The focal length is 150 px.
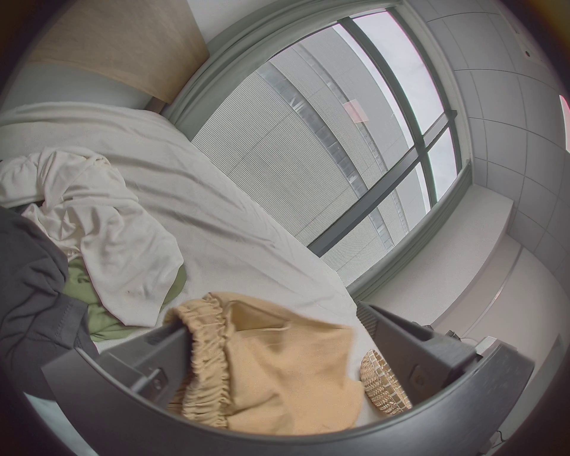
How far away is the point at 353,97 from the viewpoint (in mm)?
930

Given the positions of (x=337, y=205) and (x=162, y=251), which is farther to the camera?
(x=337, y=205)

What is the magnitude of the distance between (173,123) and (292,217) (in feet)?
3.559

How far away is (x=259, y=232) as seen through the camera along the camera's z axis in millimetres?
644

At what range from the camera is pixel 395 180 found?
1.193 m

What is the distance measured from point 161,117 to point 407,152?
6.806 feet

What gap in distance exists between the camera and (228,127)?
879 millimetres

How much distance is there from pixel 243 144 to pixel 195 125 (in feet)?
1.107

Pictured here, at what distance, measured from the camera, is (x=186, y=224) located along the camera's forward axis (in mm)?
308

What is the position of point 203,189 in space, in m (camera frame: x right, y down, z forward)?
(-0.281, -0.136, 0.492)

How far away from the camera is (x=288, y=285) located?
49.5 centimetres

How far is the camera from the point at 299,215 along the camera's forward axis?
1294mm

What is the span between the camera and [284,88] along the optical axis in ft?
2.746

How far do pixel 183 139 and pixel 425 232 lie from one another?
98.40 inches

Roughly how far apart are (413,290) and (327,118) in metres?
2.052

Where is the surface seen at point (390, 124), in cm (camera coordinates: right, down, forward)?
(98.9, -97.2, 107.4)

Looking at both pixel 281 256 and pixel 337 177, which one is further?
pixel 337 177

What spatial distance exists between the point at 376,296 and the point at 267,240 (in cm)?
185.6

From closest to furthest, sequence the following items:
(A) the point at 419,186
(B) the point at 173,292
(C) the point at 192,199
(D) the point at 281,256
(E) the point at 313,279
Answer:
(B) the point at 173,292 < (C) the point at 192,199 < (D) the point at 281,256 < (E) the point at 313,279 < (A) the point at 419,186

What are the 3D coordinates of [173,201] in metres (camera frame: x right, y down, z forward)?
(-0.264, -0.066, 0.316)

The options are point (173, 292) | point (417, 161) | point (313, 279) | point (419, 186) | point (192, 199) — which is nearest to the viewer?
point (173, 292)

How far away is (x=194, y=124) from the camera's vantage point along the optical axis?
0.730 m

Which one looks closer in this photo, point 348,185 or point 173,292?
point 173,292
